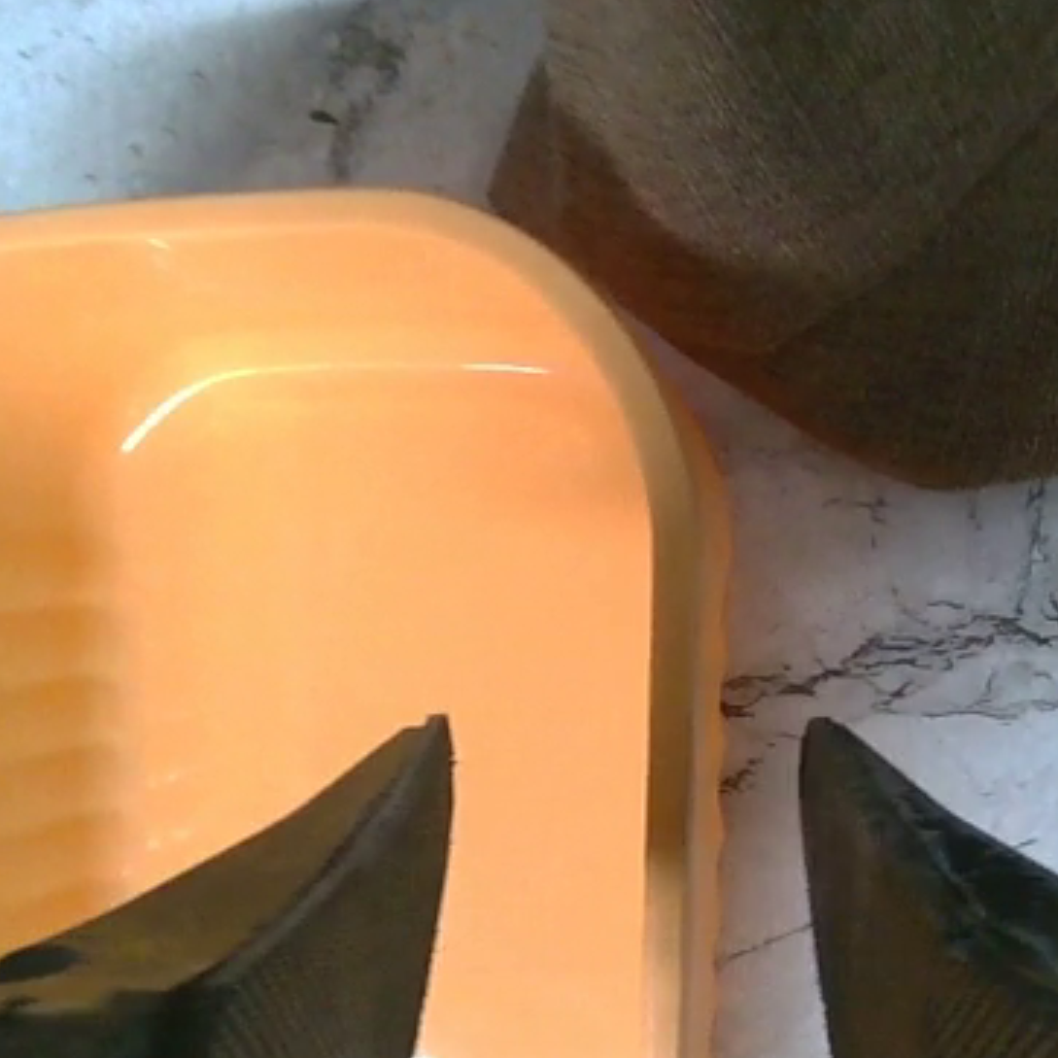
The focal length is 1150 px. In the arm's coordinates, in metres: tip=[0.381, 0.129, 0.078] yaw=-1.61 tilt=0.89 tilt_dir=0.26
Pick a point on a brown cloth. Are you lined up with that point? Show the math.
Brown cloth: at (904, 161)
Spot straight below the gripper: (734, 703)
Offset right in the picture ~ 0.038 m
Offset up in the picture ~ 0.076 m
Picture right, in the arm's axes = (cos(yaw), sin(yaw)) = (cos(-1.61), sin(-1.61)) = (-0.039, -0.999)
Picture up, in the arm's axes = (-sin(yaw), cos(yaw)) = (0.999, -0.039)
Move = offset right * picture right + offset up * picture up = 0.038 * (-0.039, -0.999) + 0.076 * (0.999, -0.039) = (0.074, -0.041) m
Target = tip + move = (0.381, 0.129) + (0.074, -0.041) = (0.455, 0.088) m
Length of the move = sqrt(0.074**2 + (-0.041)**2) = 0.085 m
Lined up (within 0.02 m)? 0.085 >= 0.02, so no
